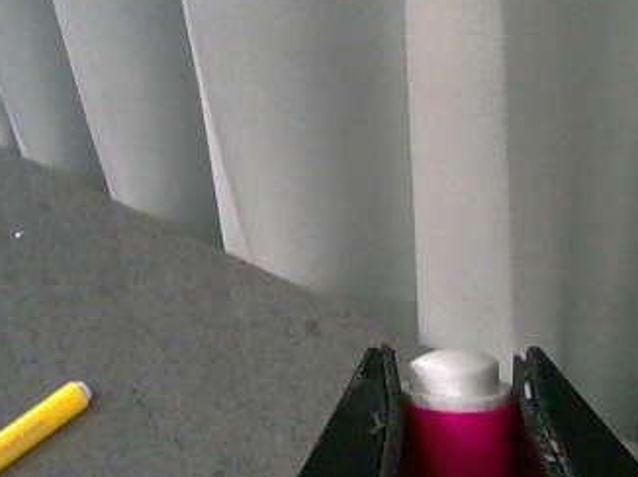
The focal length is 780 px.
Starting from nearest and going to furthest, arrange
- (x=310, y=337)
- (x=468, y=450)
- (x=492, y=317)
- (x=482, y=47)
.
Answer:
(x=468, y=450) → (x=482, y=47) → (x=492, y=317) → (x=310, y=337)

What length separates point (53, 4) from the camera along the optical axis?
0.551m

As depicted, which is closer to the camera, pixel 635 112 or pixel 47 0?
pixel 635 112

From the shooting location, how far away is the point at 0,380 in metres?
0.471

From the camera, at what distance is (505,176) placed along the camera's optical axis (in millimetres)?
349

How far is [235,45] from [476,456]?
1.255 feet

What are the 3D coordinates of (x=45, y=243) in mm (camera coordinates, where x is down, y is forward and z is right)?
(3, 609, -208)

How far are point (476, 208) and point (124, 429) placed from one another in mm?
218

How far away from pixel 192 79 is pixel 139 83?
0.144 ft

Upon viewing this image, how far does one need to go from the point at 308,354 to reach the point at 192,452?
0.091 metres

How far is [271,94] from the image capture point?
45.4 cm

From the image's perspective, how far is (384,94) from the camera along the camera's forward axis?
0.441 metres

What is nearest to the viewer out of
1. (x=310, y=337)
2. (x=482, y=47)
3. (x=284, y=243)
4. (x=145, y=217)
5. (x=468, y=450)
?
(x=468, y=450)

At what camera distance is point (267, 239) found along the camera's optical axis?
52.2cm

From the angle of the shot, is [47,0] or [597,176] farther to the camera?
[47,0]

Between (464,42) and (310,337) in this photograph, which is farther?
(310,337)

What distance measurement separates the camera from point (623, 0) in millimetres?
329

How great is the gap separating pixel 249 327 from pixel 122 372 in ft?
0.259

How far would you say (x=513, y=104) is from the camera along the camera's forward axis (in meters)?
0.330

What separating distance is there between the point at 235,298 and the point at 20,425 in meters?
0.153

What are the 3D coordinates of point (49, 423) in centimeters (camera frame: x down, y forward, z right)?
(9.7, 42.3, -14.1)

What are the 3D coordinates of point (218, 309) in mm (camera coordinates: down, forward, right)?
(45, 509, -64)

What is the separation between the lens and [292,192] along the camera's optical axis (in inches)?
19.32
